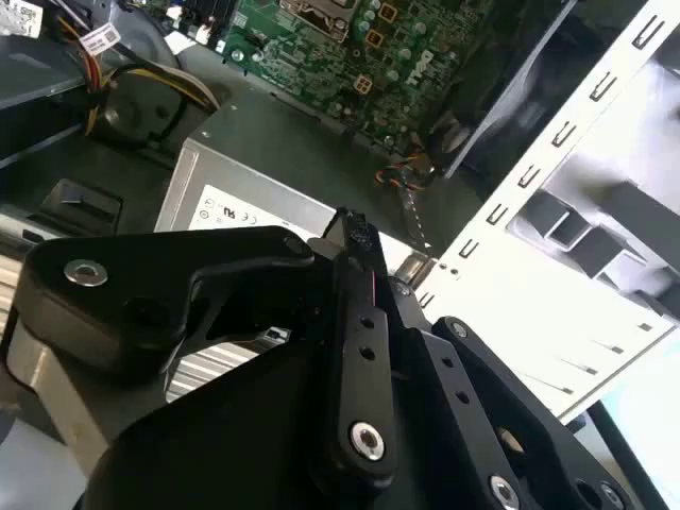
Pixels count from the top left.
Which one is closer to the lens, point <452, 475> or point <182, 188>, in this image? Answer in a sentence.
Point <452, 475> sits closer.

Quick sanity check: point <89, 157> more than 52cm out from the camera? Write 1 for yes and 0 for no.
0

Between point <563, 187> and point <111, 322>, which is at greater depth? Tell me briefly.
Looks like point <563, 187>.

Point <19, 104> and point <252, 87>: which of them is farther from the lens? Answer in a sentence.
Point <252, 87> is deeper.

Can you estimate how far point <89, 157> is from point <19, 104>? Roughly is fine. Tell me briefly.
Looks like 9cm.

